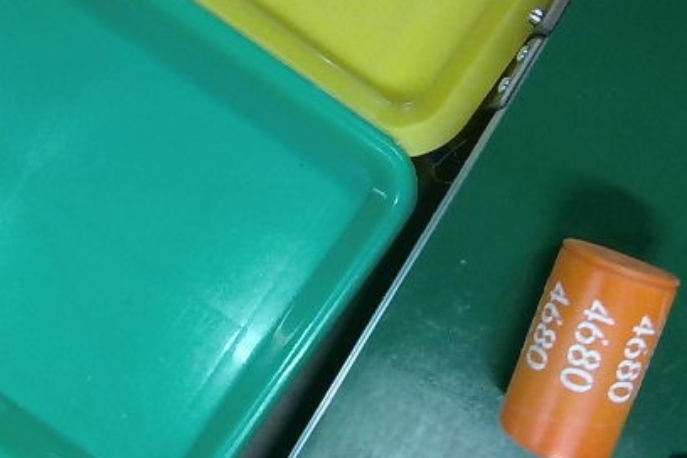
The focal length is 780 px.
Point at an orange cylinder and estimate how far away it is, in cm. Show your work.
Location: (607, 300)
Edge pixels: (547, 457), (623, 255)
Span in the image = √((623 − 547)² + (457 − 255)²) = 216 px
Actual span ≈ 8.3 cm
Depth = focal length × actual span ÷ span in the image = 780 × 8.3 ÷ 216 = 30.0 cm
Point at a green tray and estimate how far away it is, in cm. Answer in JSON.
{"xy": [101, 219], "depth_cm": 39.9}
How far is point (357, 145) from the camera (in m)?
0.364
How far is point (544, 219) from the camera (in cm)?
32.6
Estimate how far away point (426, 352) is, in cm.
33.5
